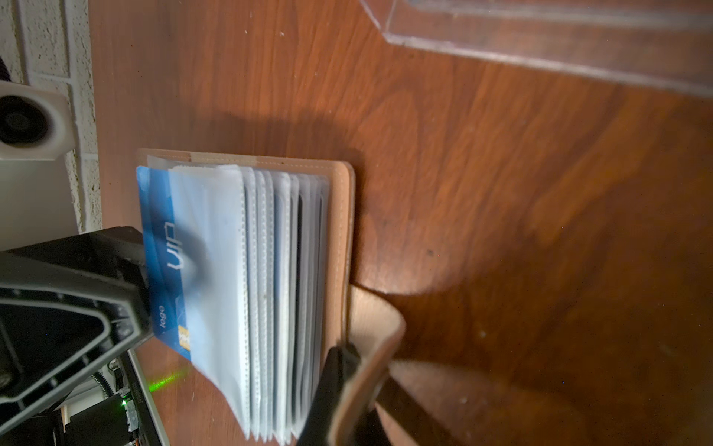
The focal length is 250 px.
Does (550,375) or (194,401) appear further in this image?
(194,401)

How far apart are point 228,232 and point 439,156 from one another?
0.07m

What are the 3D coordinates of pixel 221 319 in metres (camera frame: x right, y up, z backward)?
(-0.048, -0.037, -0.099)

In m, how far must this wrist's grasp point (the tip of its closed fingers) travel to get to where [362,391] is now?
0.02

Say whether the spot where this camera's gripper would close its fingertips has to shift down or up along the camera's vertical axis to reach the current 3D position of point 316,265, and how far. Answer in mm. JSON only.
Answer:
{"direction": "up", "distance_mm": 36}

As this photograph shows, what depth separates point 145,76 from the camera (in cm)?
21.3

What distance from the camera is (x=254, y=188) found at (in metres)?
0.08

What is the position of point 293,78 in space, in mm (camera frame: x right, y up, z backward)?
(-19, 51, -97)

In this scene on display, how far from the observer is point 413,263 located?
7.4cm

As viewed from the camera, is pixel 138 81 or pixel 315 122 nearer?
pixel 315 122

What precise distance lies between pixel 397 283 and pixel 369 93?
0.06 metres

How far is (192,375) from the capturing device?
8.38 inches

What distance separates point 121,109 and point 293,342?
12.82 inches

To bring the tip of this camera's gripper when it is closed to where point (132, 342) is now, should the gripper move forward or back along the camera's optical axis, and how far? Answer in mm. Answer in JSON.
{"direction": "forward", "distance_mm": 26}

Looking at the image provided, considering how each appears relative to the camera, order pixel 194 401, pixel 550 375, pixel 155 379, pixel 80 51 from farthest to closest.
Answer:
pixel 80 51 → pixel 155 379 → pixel 194 401 → pixel 550 375

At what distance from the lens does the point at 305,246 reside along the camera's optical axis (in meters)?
0.08

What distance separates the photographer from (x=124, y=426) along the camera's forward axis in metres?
0.34

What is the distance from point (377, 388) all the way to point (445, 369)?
0.02 metres

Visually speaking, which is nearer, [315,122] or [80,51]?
[315,122]

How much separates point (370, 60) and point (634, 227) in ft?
0.23

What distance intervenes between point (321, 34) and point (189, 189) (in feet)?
0.24

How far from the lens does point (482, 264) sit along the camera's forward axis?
62 mm

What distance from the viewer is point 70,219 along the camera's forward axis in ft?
0.55

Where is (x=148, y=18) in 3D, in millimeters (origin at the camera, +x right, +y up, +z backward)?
(-152, 145, -194)

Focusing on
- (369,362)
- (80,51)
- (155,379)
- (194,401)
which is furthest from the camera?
(80,51)

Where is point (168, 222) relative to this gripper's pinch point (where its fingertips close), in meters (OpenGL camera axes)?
(-0.081, 0.049, -0.020)

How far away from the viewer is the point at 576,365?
0.05 m
